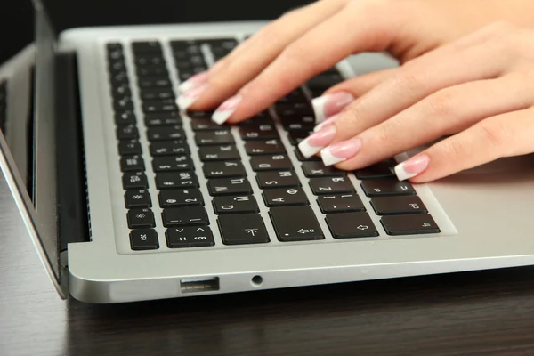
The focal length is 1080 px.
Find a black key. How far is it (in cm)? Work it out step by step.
Position in the image: (409, 224)
Endpoints: (382, 224), (437, 225)
Size in the image = √((437 - 382)² + (225 - 224)²) = 55 px
True size ≈ 1.6 cm
Distance = focal length · true size / size in the image = 1080 · 1.6 / 55 = 31.4 cm
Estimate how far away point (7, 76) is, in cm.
41.4
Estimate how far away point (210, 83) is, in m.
0.394
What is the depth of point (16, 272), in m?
0.309
